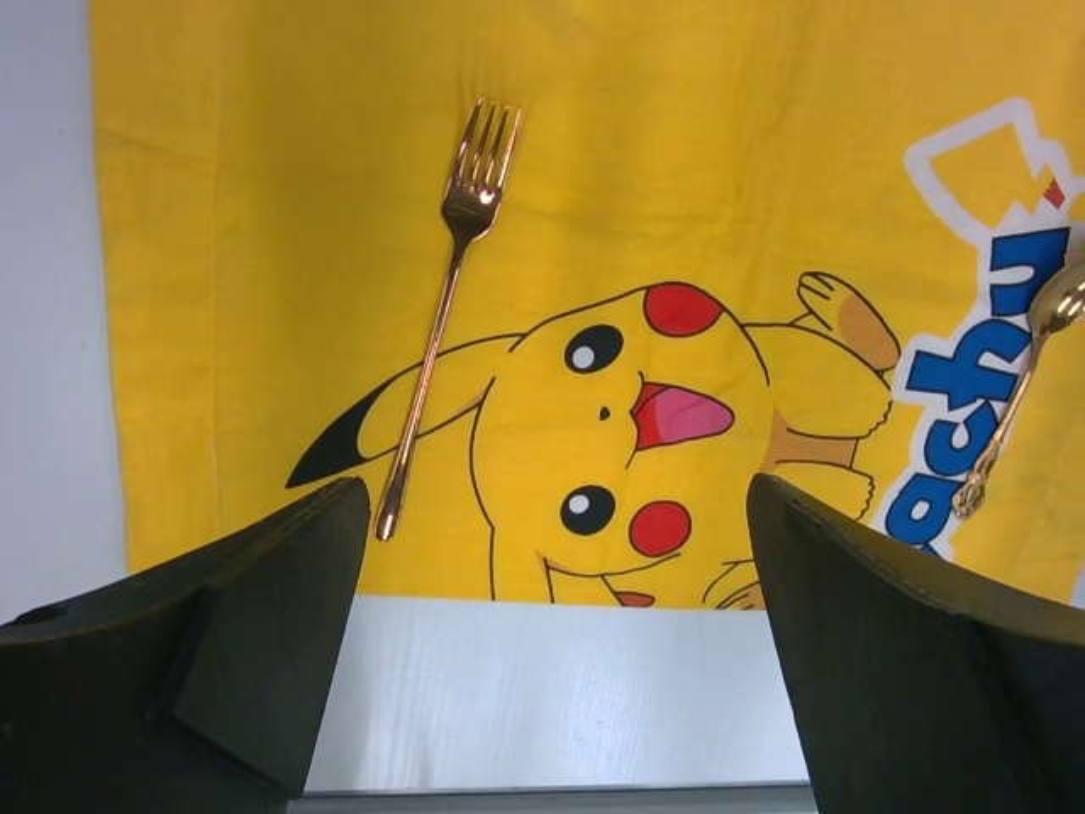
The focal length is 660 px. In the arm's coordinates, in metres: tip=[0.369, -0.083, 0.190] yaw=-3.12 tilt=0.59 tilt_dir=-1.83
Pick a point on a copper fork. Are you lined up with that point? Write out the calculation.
Copper fork: at (438, 323)
Spot straight below the gripper: (493, 342)
Error right in the picture ~ -0.025 m
Error up in the picture ~ 0.011 m
Picture right, in the arm's axes = (cos(yaw), sin(yaw)) = (cos(-3.12), sin(-3.12)) = (-1.000, -0.022)
Picture up, in the arm's axes = (-sin(yaw), cos(yaw)) = (0.022, -1.000)
Move = error right * picture right + error up * picture up = -0.025 * (-1.000, -0.022) + 0.011 * (0.022, -1.000) = (0.025, -0.010) m
Target = tip + move = (0.369, -0.083) + (0.025, -0.010) = (0.394, -0.093) m
Length of the move = sqrt(0.025**2 + (-0.010)**2) = 0.027 m
Lined up (within 0.02 m)? 0.027 >= 0.02, so no
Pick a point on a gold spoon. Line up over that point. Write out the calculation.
Gold spoon: at (1058, 304)
Spot straight below the gripper: (493, 342)
Error right in the picture ~ 0.295 m
Error up in the picture ~ 0.009 m
Picture right, in the arm's axes = (cos(yaw), sin(yaw)) = (cos(-3.12), sin(-3.12)) = (-1.000, -0.022)
Picture up, in the arm's axes = (-sin(yaw), cos(yaw)) = (0.022, -1.000)
Move = error right * picture right + error up * picture up = 0.295 * (-1.000, -0.022) + 0.009 * (0.022, -1.000) = (-0.295, -0.015) m
Target = tip + move = (0.369, -0.083) + (-0.295, -0.015) = (0.074, -0.098) m
Length of the move = sqrt((-0.295)**2 + (-0.015)**2) = 0.295 m
Lined up before the move (within 0.02 m)? 0.295 >= 0.02, so no
